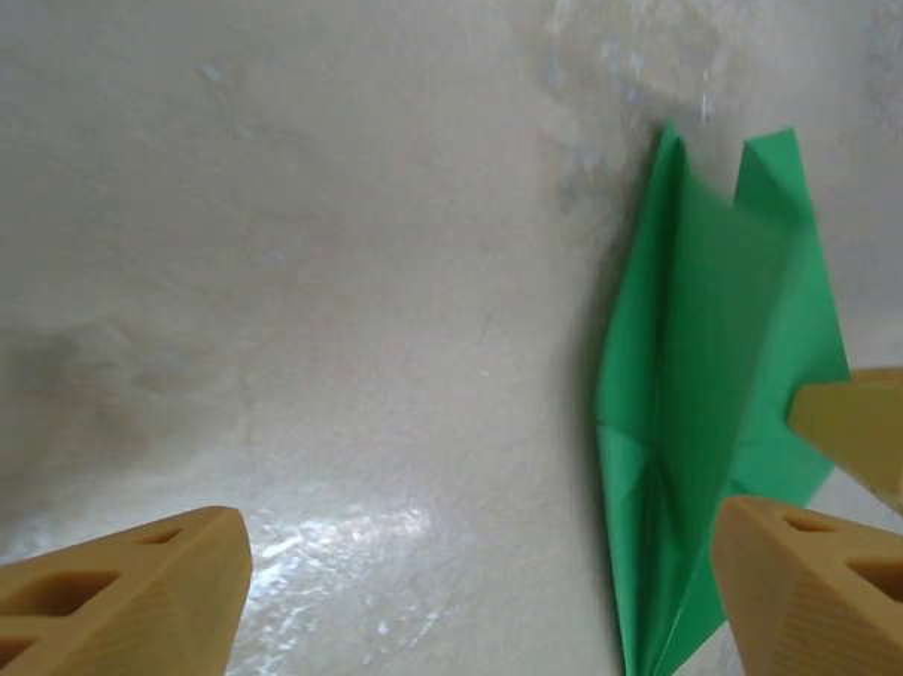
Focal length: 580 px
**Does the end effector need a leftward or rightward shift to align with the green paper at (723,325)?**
Right.

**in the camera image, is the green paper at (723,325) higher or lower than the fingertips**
Higher.

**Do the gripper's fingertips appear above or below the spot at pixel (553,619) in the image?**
Above.

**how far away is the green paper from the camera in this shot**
Around 16.6 centimeters.

